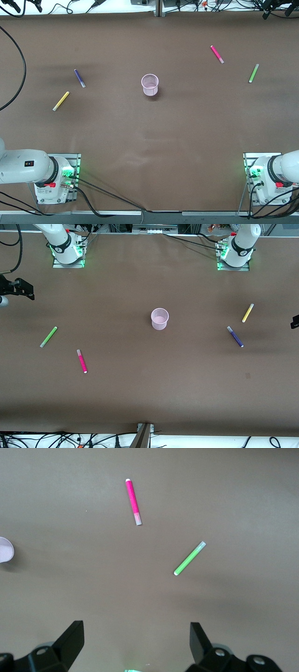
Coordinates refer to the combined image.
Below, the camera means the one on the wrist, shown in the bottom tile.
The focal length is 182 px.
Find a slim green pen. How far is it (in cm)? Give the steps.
Location: (189, 558)
Endpoints: (174, 574), (204, 542)
Size in the image = √((204 - 174)² + (574 - 542)²) = 44 px
True size ≈ 13.4 cm
Distance from the camera = focal length · true size / size in the image = 182 · 13.4 / 44 = 55.4 cm
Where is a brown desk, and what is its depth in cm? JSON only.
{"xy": [224, 494], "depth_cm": 51.5}
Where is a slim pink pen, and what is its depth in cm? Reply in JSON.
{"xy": [132, 501], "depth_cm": 52.5}
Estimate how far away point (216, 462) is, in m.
0.50
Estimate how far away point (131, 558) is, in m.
0.57
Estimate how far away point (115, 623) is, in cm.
62.4
